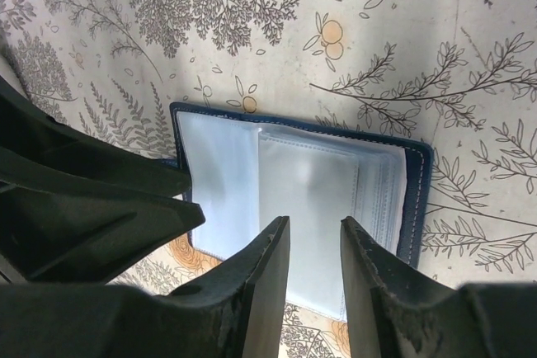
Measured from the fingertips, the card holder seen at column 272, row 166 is 0.050 metres away.
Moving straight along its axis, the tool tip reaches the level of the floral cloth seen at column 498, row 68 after 0.031 metres.
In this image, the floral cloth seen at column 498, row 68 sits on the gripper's right.
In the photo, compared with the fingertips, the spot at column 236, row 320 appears lower.
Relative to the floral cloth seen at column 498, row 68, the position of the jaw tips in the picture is lower.
